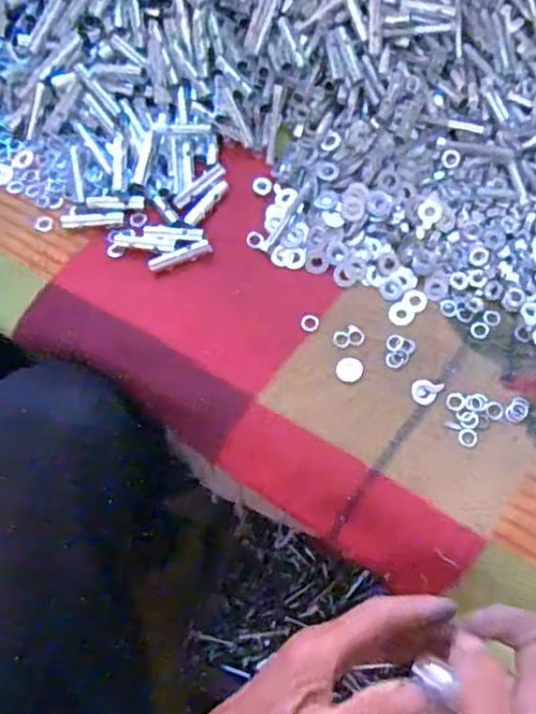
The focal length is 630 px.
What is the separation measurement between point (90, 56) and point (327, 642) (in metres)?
0.445

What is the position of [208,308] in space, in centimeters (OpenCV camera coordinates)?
(-3.9, -3.3, 45.6)

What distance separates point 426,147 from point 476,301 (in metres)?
0.120

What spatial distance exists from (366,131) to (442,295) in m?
0.136

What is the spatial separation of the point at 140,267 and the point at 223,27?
0.200 meters

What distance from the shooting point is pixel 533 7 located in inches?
17.81

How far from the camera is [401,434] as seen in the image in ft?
1.308

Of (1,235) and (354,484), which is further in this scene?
(1,235)

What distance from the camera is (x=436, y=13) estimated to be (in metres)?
0.468

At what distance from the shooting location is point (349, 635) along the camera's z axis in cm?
30.1

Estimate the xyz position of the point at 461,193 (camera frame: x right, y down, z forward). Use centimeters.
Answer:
(14.1, -11.7, 44.2)

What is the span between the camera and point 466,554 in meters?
0.367

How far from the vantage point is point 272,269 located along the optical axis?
0.456 m

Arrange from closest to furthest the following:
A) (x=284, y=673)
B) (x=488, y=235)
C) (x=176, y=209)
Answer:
(x=284, y=673) → (x=488, y=235) → (x=176, y=209)

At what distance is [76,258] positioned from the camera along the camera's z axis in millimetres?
479

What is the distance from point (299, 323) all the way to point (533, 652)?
0.808ft

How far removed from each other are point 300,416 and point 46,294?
20.4 centimetres

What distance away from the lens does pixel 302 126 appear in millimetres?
483

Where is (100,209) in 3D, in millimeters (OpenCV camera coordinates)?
(-118, -107, 486)

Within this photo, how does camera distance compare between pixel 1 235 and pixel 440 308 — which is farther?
pixel 1 235

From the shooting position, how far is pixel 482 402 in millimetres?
399

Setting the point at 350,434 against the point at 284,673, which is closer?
the point at 284,673

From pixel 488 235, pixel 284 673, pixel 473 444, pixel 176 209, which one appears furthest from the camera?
pixel 176 209
